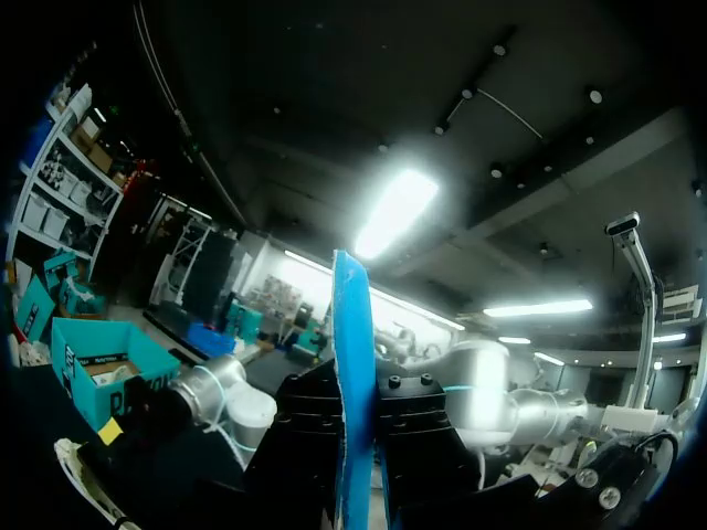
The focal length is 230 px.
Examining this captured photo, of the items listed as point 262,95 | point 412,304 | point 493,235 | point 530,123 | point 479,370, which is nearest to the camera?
point 479,370

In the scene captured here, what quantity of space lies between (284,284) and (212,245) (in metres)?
4.719

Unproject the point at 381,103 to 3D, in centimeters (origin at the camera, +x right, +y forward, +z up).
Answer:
(21.5, 192.8, 173.2)

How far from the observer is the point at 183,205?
366.9 cm

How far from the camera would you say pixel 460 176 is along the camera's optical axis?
2.463 m

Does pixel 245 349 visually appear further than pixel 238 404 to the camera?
Yes

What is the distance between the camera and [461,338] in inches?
240.95

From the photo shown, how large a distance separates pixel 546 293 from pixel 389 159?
148.18 inches

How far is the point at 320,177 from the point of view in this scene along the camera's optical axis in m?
3.693

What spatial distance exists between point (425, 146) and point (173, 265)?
4.502 metres

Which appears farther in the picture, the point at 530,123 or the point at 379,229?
the point at 379,229

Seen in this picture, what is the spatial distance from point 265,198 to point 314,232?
163.4cm

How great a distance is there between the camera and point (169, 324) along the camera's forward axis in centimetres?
118.7

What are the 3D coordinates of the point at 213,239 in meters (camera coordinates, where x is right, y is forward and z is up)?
(-1.231, 1.667, 0.280)

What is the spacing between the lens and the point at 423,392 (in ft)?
0.261

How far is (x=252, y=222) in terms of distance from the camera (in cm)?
556.2

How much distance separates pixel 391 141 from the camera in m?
2.422

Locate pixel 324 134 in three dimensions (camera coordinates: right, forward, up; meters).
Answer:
(-0.481, 2.677, 1.829)

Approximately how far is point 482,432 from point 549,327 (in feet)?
21.503

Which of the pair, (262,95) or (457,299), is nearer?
(262,95)

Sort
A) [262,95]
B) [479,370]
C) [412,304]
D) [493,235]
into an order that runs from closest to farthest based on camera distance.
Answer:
[479,370], [262,95], [493,235], [412,304]

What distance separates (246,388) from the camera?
359 mm

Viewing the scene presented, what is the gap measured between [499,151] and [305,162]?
2619 millimetres
